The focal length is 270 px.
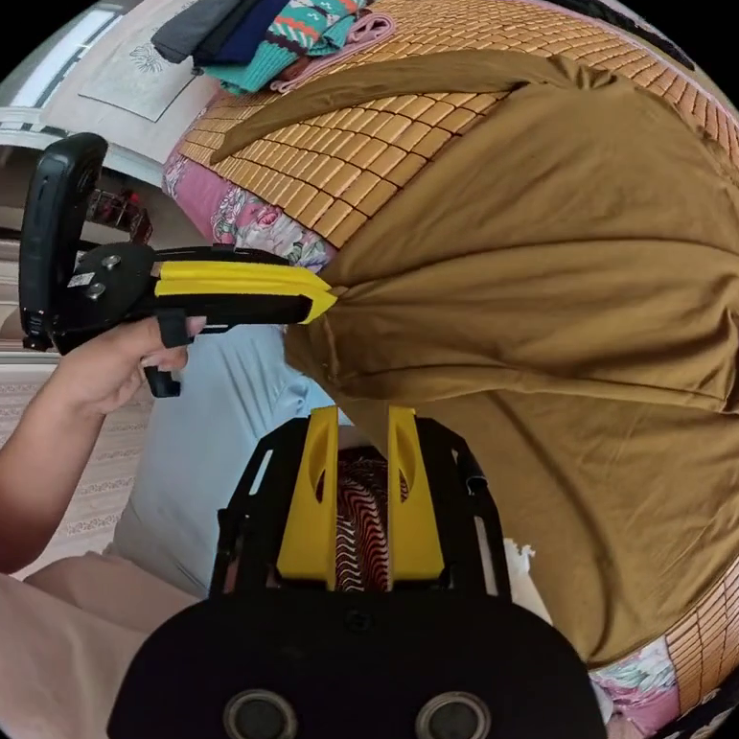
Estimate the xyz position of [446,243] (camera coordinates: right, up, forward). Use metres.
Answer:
(0.057, 0.095, 0.189)

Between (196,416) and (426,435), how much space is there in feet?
0.756

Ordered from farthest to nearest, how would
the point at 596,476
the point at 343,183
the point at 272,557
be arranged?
the point at 343,183 > the point at 596,476 > the point at 272,557

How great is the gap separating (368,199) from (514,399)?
0.687ft

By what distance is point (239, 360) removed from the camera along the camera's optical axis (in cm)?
26.3

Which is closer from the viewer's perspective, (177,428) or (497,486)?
(497,486)

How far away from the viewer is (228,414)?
23.9 cm

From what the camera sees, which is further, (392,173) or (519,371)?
(392,173)

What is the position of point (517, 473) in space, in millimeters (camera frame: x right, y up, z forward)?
(99, -66, 154)

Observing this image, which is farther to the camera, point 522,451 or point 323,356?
point 323,356

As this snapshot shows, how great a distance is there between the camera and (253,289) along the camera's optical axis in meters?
0.142

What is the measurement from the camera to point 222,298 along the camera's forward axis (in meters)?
0.132

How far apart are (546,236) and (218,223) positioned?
16.04 inches

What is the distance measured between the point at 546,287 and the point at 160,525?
1.230 ft

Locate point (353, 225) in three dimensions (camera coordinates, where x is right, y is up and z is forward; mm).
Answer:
(-14, 131, 230)

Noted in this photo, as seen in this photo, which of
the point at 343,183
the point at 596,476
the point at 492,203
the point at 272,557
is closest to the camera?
the point at 272,557

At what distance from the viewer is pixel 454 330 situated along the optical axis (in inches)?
7.12

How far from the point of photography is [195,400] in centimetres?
23.1

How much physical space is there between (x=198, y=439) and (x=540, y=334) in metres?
0.294

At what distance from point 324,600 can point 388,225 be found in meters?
0.236

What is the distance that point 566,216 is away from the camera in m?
0.153

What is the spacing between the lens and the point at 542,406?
15.4 cm

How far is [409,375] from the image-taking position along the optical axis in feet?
0.612
